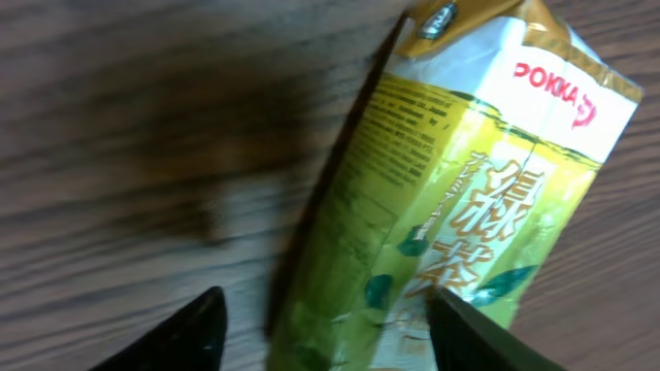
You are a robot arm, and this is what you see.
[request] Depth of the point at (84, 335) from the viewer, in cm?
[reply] 10.9cm
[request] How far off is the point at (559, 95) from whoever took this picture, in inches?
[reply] 3.0in
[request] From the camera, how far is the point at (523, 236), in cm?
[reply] 9.1cm
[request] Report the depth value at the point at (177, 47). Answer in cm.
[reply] 8.9cm
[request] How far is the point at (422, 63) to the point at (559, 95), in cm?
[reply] 3.3cm
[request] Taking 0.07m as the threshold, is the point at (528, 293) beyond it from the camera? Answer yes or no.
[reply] yes
